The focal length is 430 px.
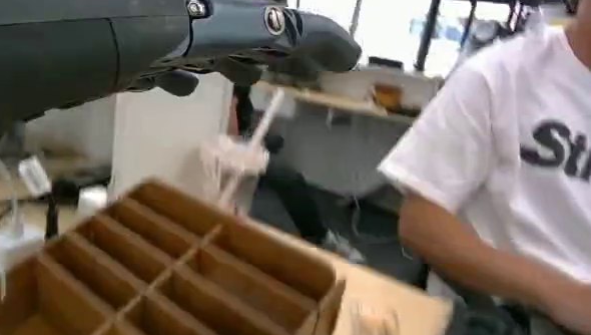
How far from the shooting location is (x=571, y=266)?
0.58 meters

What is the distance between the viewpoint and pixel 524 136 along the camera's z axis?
1.883ft

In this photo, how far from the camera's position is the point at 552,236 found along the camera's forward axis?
0.58 m

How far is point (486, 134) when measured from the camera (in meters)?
0.57

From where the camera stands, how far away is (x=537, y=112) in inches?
22.53

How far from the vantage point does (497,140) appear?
578 mm

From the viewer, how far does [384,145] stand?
2570mm

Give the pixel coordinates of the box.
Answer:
(191,278)

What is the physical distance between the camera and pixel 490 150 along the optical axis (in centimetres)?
58.2
